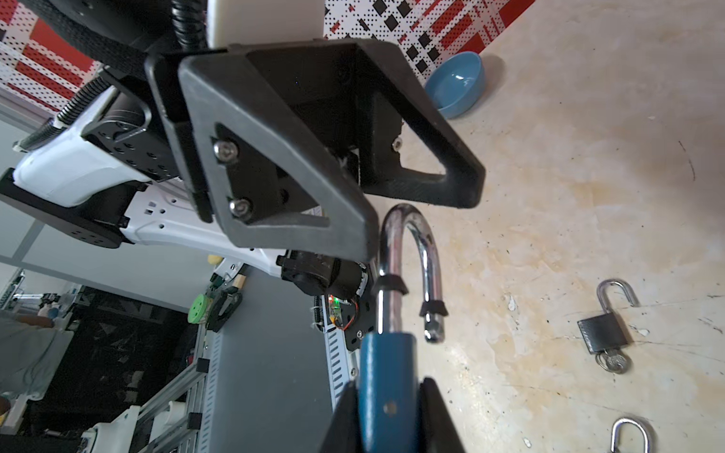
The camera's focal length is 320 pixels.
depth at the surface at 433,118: 114 millimetres.
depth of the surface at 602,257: 313 millimetres.
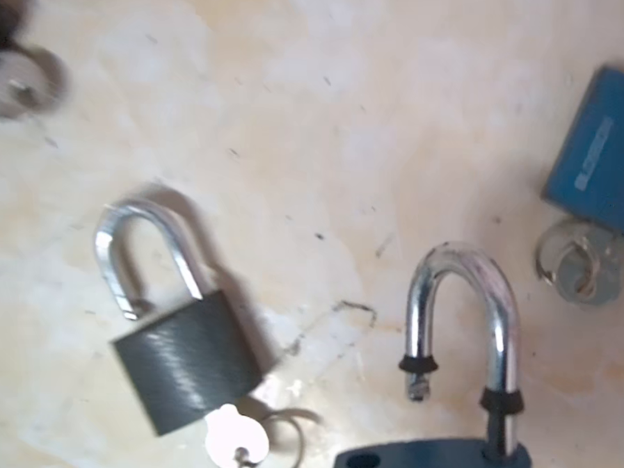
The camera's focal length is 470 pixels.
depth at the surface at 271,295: 142 millimetres.
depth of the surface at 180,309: 136 millimetres.
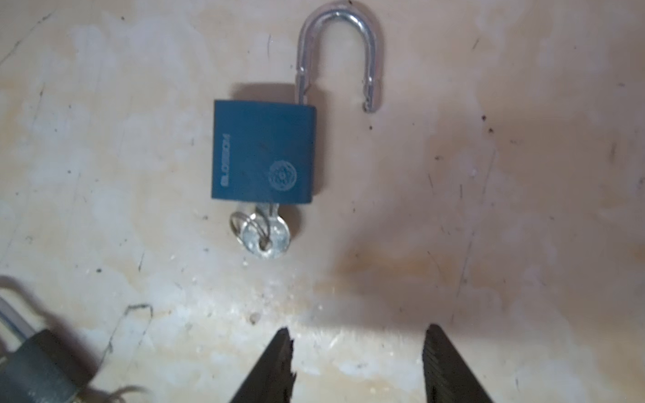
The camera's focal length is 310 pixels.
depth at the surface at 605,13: 100 millimetres.
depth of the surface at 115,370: 148 millimetres.
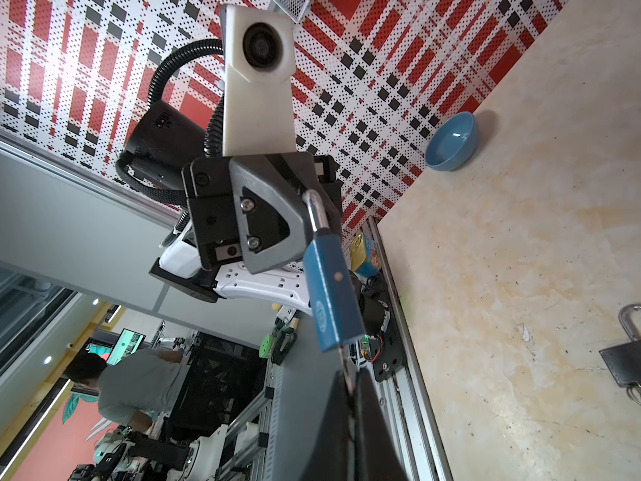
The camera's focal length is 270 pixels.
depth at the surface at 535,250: 319 millimetres.
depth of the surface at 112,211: 744 millimetres.
